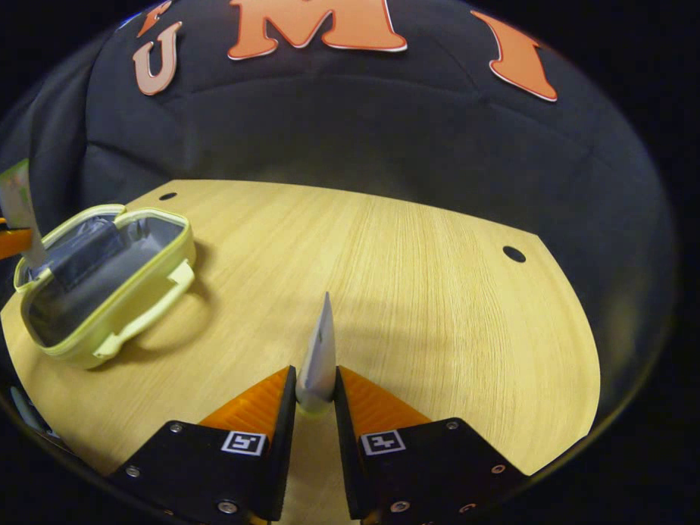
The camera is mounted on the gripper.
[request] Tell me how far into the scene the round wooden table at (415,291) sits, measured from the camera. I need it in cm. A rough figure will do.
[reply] The camera is 31 cm from the round wooden table at (415,291).
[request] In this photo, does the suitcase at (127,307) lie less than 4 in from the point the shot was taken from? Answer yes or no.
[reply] No
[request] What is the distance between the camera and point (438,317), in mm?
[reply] I'd estimate 274 mm.
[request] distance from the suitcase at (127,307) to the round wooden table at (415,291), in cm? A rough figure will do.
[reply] About 34 cm.
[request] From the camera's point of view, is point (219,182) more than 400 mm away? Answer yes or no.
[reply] Yes
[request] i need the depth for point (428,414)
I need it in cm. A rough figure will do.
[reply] I'd say 18 cm.
